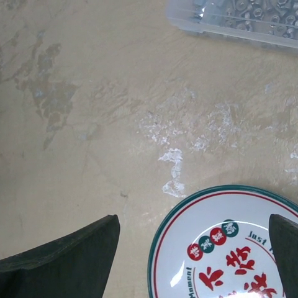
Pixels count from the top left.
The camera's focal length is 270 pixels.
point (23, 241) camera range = 0.483 meters
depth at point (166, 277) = 0.294 meters
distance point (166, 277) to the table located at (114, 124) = 0.208 meters
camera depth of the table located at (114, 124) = 0.386 meters
